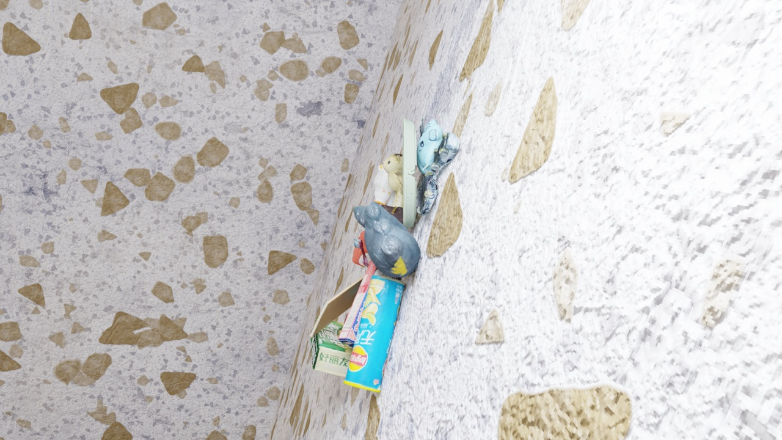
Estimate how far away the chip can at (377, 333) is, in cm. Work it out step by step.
Opposite edges: (389, 277), (362, 389)
True size across the line of sight ~ 21.8 cm
Size in the image = sqrt((389 - 362)**2 + (389 - 277)**2) = 115 px
Focal length ~ 560 px
Distance from the camera = focal length * true size / size in the image = 560 * 21.8 / 115 = 106.2 cm
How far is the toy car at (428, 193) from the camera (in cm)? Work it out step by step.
Opposite edges: (427, 174), (426, 214)
True size across the line of sight ~ 7.5 cm
Size in the image = sqrt((427 - 426)**2 + (214 - 174)**2) = 40 px
Distance from the camera = focal length * true size / size in the image = 560 * 7.5 / 40 = 105.0 cm
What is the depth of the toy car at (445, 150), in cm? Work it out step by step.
Opposite edges: (454, 133), (435, 172)
True size across the line of sight ~ 7.9 cm
Size in the image = sqrt((454 - 435)**2 + (172 - 133)**2) = 43 px
Distance from the camera = focal length * true size / size in the image = 560 * 7.9 / 43 = 102.9 cm
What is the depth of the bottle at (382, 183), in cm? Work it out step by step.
Opposite edges: (383, 165), (382, 205)
True size across the line of sight ~ 10.7 cm
Size in the image = sqrt((383 - 382)**2 + (205 - 165)**2) = 40 px
Distance from the camera = focal length * true size / size in the image = 560 * 10.7 / 40 = 149.8 cm
